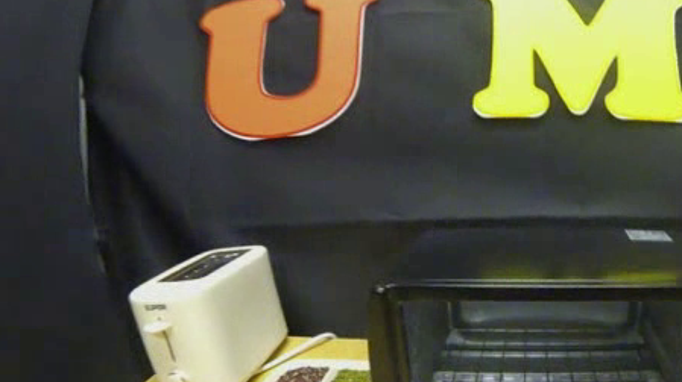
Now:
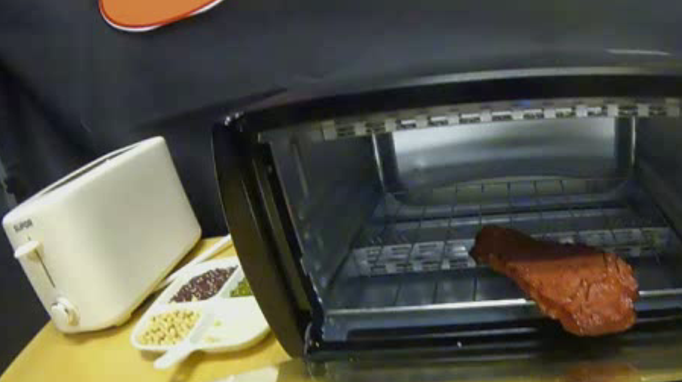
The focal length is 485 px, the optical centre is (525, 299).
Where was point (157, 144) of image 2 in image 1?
[261, 252]
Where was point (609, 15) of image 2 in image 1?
[633, 179]
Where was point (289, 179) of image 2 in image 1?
[411, 328]
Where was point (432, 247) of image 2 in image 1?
[489, 375]
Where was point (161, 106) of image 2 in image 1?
[259, 213]
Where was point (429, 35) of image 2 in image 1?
[489, 189]
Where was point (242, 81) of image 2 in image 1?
[332, 205]
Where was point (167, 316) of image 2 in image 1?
out of view
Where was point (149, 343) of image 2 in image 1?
out of view
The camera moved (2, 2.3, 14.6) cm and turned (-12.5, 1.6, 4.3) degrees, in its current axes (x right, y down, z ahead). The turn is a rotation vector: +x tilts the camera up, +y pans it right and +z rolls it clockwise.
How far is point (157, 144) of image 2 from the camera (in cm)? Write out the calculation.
Match in image 1: (261, 252)
Lens distortion: too large to triangulate
Depth by eye ≈ 37.5 cm
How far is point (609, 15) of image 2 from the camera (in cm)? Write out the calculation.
Match in image 1: (633, 179)
Lens distortion: too large to triangulate
Depth by eye ≈ 45.4 cm
